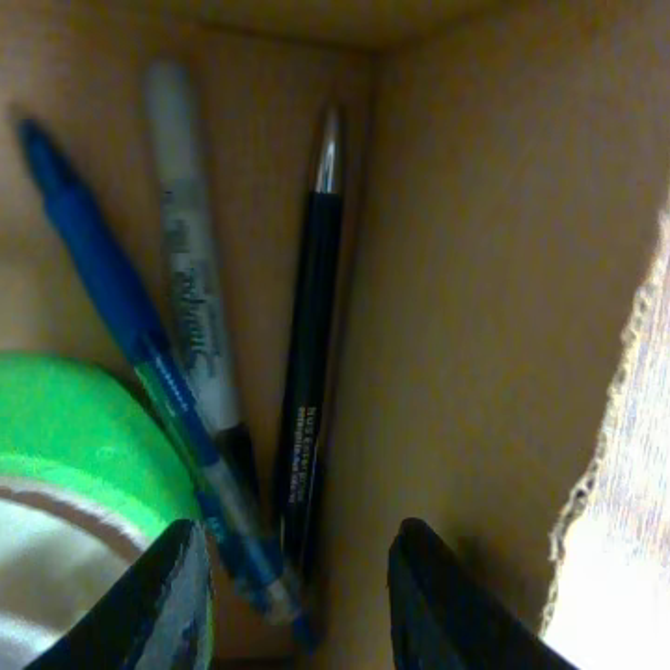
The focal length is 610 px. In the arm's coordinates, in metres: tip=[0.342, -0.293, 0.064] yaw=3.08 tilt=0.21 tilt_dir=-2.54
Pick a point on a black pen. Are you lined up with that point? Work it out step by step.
Black pen: at (298, 456)
Going straight down, the gripper lands at: (263, 374)
Offset right in the image ≈ 0.009 m
Offset up in the image ≈ -0.022 m
Image right, in the arm's axes = (cos(yaw), sin(yaw)) = (cos(3.08), sin(3.08)) = (-0.998, 0.062)
Image up, in the arm's axes = (-sin(yaw), cos(yaw)) = (-0.062, -0.998)
Move = offset right · image right + offset up · image up = 0.009 · (-0.998, 0.062) + (-0.022) · (-0.062, -0.998) = (-0.008, 0.023) m
Target = tip + move = (0.342, -0.293) + (-0.008, 0.023) = (0.334, -0.270) m
Distance to move = √((-0.008)² + 0.023²) = 0.024 m
Lined up (within 0.02 m)? 0.024 ≥ 0.02, so no
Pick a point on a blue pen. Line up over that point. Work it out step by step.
Blue pen: at (254, 561)
Going straight down, the gripper lands at: (263, 374)
Offset right in the image ≈ -0.004 m
Offset up in the image ≈ -0.049 m
Image right, in the arm's axes = (cos(yaw), sin(yaw)) = (cos(3.08), sin(3.08)) = (-0.998, 0.062)
Image up, in the arm's axes = (-sin(yaw), cos(yaw)) = (-0.062, -0.998)
Move = offset right · image right + offset up · image up = -0.004 · (-0.998, 0.062) + (-0.049) · (-0.062, -0.998) = (0.007, 0.049) m
Target = tip + move = (0.342, -0.293) + (0.007, 0.049) = (0.349, -0.244) m
Distance to move = √(0.007² + 0.049²) = 0.049 m
Lined up before moving (within 0.02 m)? 0.049 ≥ 0.02, so no
